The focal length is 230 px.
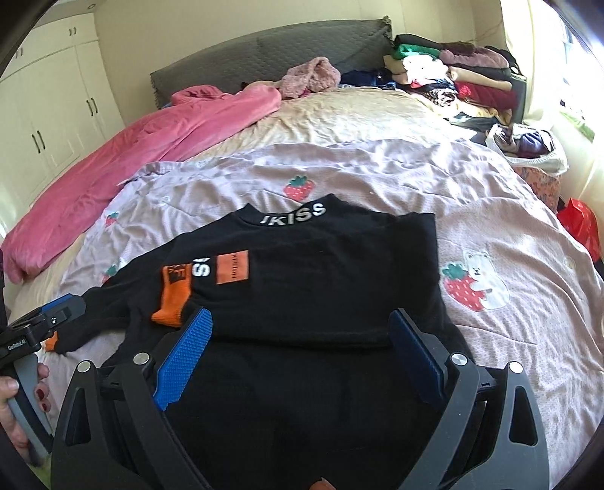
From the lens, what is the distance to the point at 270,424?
0.150 meters

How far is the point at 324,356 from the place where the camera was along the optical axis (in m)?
0.196

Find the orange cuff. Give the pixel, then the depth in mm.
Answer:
(174,297), 257 mm

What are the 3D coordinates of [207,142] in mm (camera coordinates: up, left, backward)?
(396, 350, -760)

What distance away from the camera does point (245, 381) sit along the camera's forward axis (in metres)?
0.180

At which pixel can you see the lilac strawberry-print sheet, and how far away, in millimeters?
[490,234], 249 millimeters

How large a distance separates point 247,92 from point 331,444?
1.215 meters

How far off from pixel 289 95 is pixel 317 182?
1.164m

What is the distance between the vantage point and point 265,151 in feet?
1.729

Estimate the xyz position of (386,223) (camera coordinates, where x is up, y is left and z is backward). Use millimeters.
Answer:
(32, -114, -290)

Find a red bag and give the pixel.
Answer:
(580, 225)

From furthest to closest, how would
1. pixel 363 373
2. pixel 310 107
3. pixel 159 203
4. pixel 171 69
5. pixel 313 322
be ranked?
1. pixel 171 69
2. pixel 310 107
3. pixel 159 203
4. pixel 313 322
5. pixel 363 373

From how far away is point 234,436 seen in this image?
0.142m

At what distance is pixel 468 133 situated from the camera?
1039 mm

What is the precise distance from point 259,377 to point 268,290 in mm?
94

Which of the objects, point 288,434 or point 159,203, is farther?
point 159,203

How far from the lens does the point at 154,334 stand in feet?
0.747

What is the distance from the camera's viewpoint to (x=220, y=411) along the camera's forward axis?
0.159 meters

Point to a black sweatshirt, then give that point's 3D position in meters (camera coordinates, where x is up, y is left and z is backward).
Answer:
(302, 286), at (-0.041, -0.002, -0.246)

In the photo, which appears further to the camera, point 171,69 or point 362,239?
point 171,69

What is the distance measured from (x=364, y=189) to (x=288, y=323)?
9.15 inches
